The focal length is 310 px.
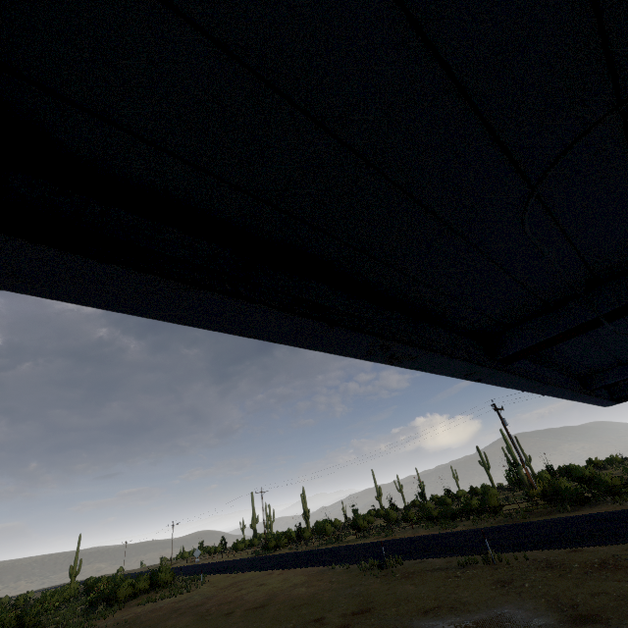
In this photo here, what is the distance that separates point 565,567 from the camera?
10719mm

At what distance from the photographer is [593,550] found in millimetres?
11516

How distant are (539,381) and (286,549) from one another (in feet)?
170

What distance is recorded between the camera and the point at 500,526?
68.8ft

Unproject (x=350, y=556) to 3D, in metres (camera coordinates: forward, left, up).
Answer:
(22.73, -2.66, -17.58)

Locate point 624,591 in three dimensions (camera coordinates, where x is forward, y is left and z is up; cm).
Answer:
(811, -802, -716)

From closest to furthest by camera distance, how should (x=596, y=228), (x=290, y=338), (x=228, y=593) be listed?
(x=290, y=338), (x=596, y=228), (x=228, y=593)

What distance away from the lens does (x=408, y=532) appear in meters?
28.9

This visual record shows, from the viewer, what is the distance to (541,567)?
11227 millimetres

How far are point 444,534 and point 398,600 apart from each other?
14.4m

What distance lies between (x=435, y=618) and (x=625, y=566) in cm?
599

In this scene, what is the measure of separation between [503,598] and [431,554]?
8778mm

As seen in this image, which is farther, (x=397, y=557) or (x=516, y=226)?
(x=397, y=557)

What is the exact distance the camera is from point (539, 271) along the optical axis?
6.42 ft

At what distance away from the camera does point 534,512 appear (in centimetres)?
2253

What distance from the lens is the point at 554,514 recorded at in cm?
2098

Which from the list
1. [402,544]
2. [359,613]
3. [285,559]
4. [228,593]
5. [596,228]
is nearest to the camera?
[596,228]

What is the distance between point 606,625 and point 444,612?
14.0ft

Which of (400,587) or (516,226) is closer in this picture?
(516,226)

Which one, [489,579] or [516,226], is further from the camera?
[489,579]

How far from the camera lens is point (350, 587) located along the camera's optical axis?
49.4 feet

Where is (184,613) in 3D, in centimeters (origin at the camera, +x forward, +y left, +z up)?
(1848, 760, -1765)

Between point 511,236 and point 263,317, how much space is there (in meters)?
1.33
